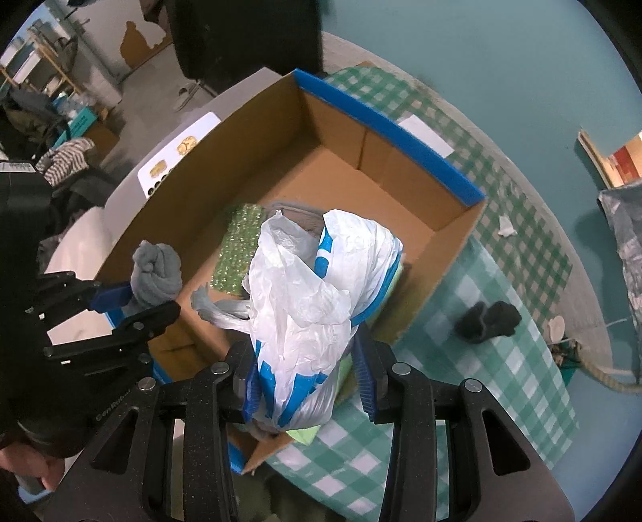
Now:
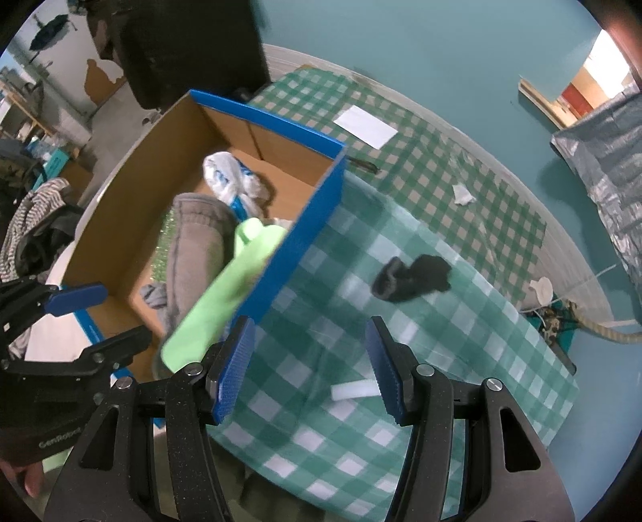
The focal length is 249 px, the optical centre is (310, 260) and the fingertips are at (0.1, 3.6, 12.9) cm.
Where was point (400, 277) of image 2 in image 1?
[487, 323]
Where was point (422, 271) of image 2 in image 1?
[502, 319]
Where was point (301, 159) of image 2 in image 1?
[418, 186]
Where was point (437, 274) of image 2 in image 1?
[511, 322]
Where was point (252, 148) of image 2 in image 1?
[353, 155]
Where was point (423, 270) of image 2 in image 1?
[502, 318]
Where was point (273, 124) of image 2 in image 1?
[400, 140]
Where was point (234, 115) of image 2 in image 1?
[352, 116]
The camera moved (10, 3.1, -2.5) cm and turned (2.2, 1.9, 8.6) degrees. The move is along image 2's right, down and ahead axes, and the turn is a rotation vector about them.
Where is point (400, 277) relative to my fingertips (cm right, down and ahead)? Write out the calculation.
Same point in image 1: (487, 323)
Lens distortion: too large to triangulate
Estimated depth: about 23.9 cm
Right of the camera: about 9.1 cm
Down from the camera: about 1.7 cm
Offset = (right, down, depth) - fingertips = (9.1, 1.7, 23.9) - (0.1, 3.6, 12.9) = (9.0, -1.9, 11.0) cm
Would the fingertips close on that exact spot? no
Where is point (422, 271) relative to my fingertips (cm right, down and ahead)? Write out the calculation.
Same point in image 1: (502, 319)
Lens distortion: too large to triangulate
Estimated depth: about 24.9 cm
Right of the camera: about 12.1 cm
Down from the camera: about 1.3 cm
Offset = (right, down, depth) - fingertips = (12.1, 1.3, 24.9) - (0.1, 3.6, 12.9) = (12.0, -2.3, 12.0) cm
Would the fingertips close on that exact spot? no
